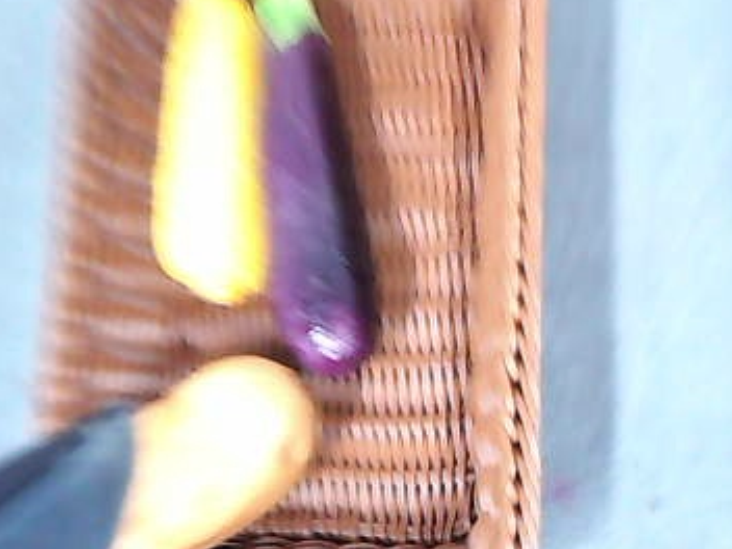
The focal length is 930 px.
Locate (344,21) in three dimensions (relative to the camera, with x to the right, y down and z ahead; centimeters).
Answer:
(-1.0, -11.2, 41.6)

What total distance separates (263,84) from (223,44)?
2.3 cm

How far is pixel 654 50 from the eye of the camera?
0.38 metres

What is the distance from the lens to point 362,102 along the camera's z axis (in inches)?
16.09

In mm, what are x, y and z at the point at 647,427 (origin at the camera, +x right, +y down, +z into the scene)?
(110, 60, 358)

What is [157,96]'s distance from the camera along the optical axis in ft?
1.34

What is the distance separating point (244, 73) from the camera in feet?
1.27

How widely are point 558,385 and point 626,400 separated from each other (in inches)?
1.09

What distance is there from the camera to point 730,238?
358 millimetres

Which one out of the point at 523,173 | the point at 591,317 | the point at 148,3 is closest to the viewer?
the point at 523,173

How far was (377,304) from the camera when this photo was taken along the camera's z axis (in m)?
0.39

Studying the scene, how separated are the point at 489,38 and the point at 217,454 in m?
0.19

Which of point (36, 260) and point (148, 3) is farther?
point (36, 260)

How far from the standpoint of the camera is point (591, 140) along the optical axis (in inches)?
15.01

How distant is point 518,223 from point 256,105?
128 millimetres

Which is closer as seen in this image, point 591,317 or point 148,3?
point 591,317

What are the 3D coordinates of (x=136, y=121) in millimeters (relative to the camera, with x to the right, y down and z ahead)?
(-94, -64, 400)

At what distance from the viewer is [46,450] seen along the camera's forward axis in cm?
9.2

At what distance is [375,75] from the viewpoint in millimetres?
408

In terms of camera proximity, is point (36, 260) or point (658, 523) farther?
point (36, 260)

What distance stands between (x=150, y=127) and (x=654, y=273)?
8.57 inches

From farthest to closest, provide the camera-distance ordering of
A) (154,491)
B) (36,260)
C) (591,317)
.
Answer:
(36,260), (591,317), (154,491)

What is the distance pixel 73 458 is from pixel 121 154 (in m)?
0.32
